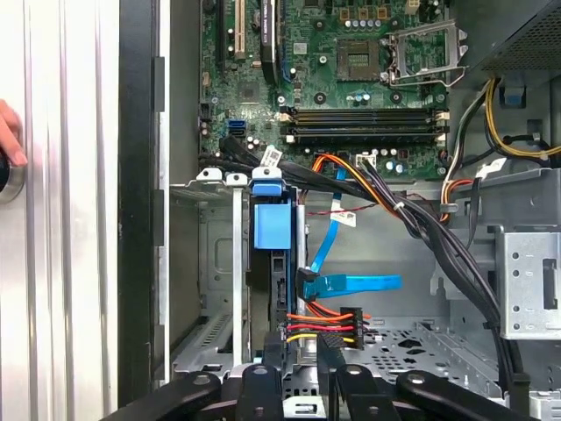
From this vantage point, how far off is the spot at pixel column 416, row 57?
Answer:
34.4 centimetres
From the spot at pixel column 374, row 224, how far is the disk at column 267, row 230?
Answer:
18.8 centimetres
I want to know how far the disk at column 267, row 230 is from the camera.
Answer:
20.4 centimetres
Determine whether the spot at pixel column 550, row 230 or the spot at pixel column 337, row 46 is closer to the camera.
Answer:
the spot at pixel column 550, row 230
